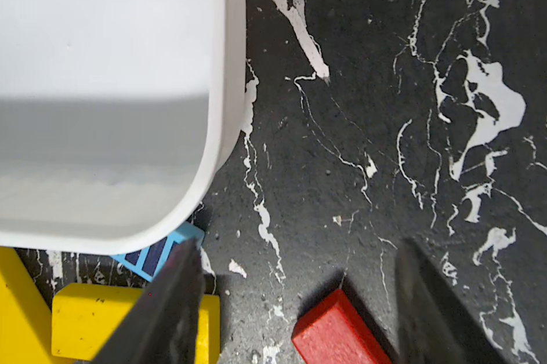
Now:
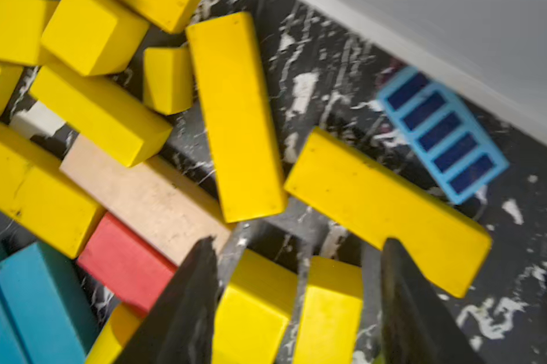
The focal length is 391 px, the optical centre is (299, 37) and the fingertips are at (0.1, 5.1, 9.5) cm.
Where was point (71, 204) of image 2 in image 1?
out of view
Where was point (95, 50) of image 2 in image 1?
out of view
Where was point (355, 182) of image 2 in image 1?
[96, 320]
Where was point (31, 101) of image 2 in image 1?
out of view
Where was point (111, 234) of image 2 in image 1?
out of view
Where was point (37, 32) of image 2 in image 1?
out of view
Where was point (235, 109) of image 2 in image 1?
out of view
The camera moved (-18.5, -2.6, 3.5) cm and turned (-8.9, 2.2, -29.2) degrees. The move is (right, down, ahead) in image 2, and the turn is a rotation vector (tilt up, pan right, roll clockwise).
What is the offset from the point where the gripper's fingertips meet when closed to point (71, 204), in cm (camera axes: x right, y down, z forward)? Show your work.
Same point in image 1: out of view, so can't triangulate
Estimated depth ≈ 19.4 cm
Right of the camera ≈ -11.3 cm
Down from the camera ≈ 7.8 cm
From the fingertips = (right, down, depth) - fingertips = (-11.3, 7.8, 19.4) - (0.1, 5.1, 9.5) = (-11.4, 2.7, 9.9) cm
Would the fingertips close on that exact spot? no
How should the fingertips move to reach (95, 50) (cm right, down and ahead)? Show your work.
Same point in image 1: out of view, so can't triangulate
Estimated depth ≈ 17.9 cm
Right of the camera = (x - centre x) * depth / focal length = (95 - 299) * 17.9 / 391 = -9.3 cm
Down from the camera = (y - centre y) * depth / focal length = (50 - 37) * 17.9 / 391 = 0.6 cm
From the fingertips = (right, down, depth) - fingertips = (-9.3, 0.6, 17.9) - (0.1, 5.1, 9.5) = (-9.4, -4.5, 8.4) cm
Would the fingertips close on that exact spot? no
